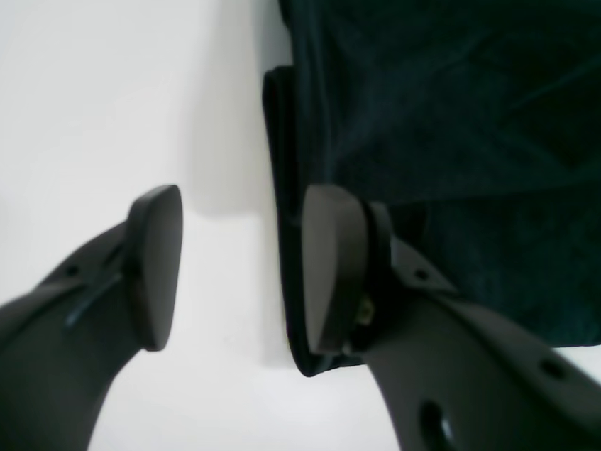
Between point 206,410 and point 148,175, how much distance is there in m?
0.13

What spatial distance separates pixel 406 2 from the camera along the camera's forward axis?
0.25 m

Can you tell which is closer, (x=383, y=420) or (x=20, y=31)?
(x=20, y=31)

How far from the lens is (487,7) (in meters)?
0.26

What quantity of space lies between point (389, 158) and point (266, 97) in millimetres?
75

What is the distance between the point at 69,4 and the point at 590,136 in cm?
29.6

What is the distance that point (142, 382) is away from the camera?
201 mm

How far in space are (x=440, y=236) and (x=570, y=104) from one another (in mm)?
115

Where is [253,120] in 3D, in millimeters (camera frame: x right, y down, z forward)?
(-26, -56, 208)

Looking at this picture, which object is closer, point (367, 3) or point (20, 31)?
point (20, 31)

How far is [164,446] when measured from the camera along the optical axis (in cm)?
20.4

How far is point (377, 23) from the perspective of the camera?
0.24m

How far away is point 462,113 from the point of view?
0.23 m

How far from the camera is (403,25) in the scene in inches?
9.57

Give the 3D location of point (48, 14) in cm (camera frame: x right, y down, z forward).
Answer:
(-12.2, -10.3, 17.6)

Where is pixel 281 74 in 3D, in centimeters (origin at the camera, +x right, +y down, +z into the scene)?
(-1.1, -8.0, 20.9)

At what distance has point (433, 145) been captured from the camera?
228 mm

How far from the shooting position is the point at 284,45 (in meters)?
0.21

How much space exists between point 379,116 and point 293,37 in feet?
0.21
